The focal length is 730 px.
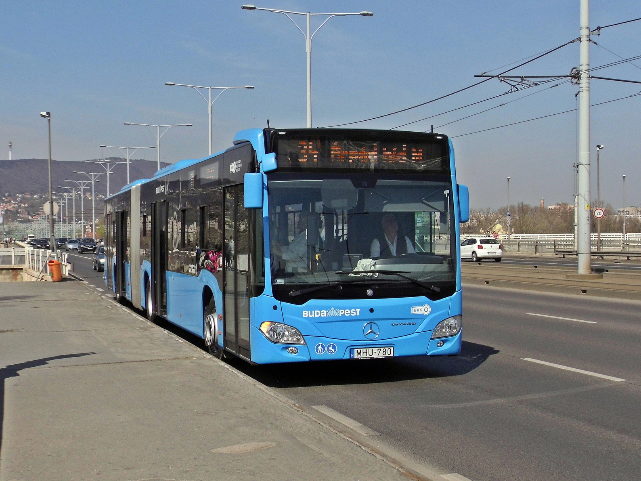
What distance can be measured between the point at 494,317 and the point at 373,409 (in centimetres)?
842

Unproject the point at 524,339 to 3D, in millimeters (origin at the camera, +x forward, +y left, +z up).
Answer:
(11816, -3279, -1586)

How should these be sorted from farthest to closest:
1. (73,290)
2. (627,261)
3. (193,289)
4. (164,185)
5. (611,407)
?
(627,261) → (73,290) → (164,185) → (193,289) → (611,407)

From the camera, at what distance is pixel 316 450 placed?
5.21m

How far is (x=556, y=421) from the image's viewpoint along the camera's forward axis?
6534mm

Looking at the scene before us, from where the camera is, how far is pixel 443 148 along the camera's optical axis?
28.5ft

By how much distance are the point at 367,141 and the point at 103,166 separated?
6088 centimetres

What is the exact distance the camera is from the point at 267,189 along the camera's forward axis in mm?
7949

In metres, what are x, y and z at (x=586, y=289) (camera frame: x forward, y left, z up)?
(20.32, -7.36, -1.35)

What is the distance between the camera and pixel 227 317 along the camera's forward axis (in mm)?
9139

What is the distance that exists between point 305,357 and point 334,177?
2011mm

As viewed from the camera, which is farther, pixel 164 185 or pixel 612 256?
pixel 612 256

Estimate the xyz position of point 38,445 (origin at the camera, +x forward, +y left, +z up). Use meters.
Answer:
(5.37, 2.06, -1.50)

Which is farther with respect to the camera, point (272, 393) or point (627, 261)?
point (627, 261)

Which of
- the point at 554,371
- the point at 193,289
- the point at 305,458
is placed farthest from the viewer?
the point at 193,289

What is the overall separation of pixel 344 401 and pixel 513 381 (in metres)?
2.14

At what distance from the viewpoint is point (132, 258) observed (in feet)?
53.9

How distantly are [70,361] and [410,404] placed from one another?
4.40 m

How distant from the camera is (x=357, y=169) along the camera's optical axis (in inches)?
325

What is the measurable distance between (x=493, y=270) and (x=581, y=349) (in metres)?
21.4

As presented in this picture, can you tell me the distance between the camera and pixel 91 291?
21.6m

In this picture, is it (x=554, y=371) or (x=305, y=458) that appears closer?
(x=305, y=458)

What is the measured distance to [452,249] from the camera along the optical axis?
8.45m
